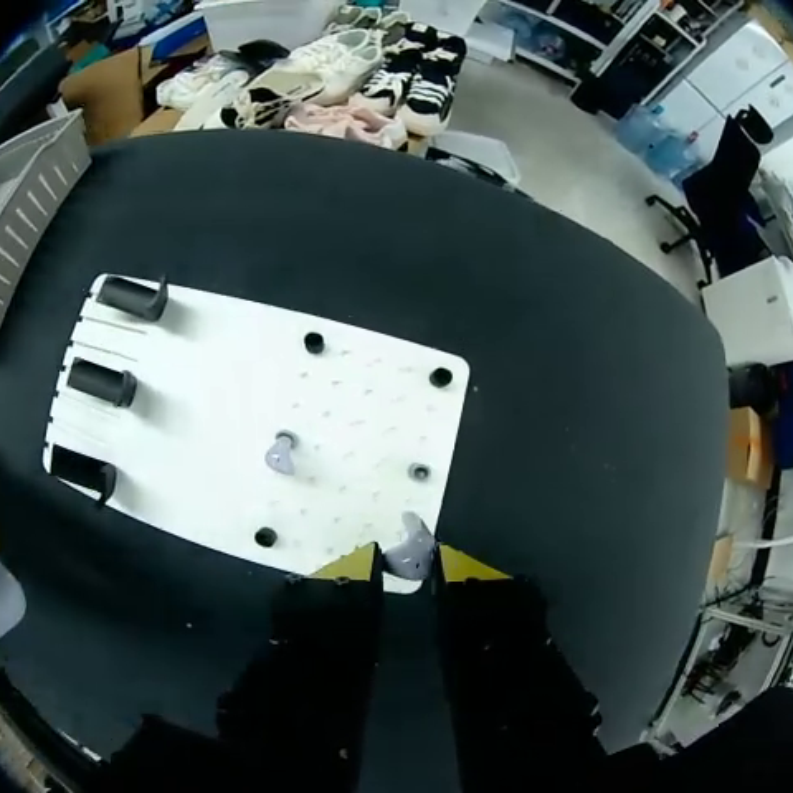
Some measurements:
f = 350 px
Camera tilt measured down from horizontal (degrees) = 76
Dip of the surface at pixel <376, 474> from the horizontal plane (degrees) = 1
